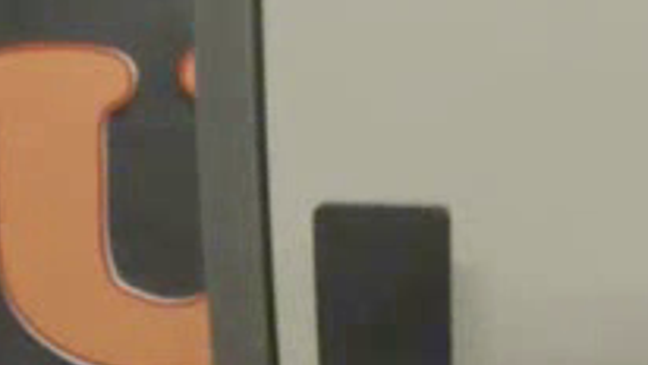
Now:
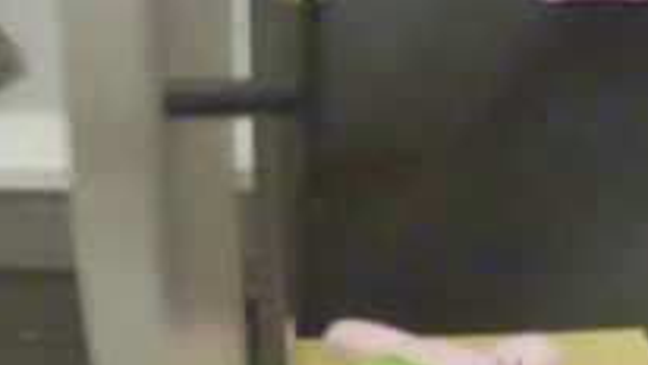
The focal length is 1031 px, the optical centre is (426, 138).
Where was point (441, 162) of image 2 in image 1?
out of view
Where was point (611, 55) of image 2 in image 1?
out of view
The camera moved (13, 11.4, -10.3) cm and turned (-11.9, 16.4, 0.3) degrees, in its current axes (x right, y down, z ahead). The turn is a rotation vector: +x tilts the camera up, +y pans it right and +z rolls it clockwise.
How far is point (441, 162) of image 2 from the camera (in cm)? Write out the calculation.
Same point in image 1: out of view, so can't triangulate
Estimated depth ~ 107.1 cm
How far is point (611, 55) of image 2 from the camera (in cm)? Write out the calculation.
Same point in image 1: out of view, so can't triangulate
Estimated depth ~ 105.4 cm
